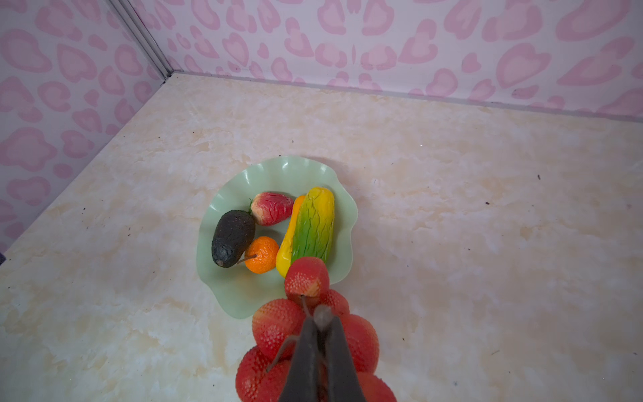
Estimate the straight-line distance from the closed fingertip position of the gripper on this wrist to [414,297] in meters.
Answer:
0.251

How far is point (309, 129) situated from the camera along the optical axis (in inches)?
18.72

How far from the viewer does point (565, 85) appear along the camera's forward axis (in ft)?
1.316

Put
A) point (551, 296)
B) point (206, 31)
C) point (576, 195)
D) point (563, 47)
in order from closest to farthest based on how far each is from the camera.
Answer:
point (551, 296), point (576, 195), point (563, 47), point (206, 31)

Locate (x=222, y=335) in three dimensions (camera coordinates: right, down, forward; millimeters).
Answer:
(-133, 174, 310)

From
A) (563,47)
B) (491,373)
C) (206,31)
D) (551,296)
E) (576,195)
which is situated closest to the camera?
(491,373)

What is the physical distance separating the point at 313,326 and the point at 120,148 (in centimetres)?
66.9

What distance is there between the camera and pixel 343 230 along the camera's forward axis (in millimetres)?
317

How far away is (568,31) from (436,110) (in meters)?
0.197

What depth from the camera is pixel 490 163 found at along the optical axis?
379mm

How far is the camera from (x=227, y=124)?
0.521 metres

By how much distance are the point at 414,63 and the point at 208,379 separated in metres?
0.605

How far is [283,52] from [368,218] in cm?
43.0

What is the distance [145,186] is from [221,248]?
0.311 meters

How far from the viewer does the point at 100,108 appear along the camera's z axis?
1.940 ft

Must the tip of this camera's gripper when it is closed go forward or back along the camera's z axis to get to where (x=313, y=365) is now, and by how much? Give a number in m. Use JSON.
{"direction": "back", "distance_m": 0.026}

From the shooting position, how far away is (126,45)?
2.000 feet

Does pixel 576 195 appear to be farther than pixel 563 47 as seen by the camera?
No

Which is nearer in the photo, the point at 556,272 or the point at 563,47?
the point at 556,272

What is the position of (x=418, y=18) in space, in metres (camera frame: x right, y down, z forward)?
(0.174, -0.301, 0.399)

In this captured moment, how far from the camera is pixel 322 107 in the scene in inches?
19.75

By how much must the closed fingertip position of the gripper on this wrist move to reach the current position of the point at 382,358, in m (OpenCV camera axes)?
(0.077, 0.129, 0.179)

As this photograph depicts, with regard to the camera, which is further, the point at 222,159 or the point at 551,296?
the point at 222,159

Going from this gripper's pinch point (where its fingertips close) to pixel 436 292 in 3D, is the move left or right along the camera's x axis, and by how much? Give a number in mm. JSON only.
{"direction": "right", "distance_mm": 155}

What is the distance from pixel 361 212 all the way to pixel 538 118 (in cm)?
36.6

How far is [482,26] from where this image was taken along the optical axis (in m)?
0.377

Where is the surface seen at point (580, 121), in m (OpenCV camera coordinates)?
(0.455, -0.129, 0.393)
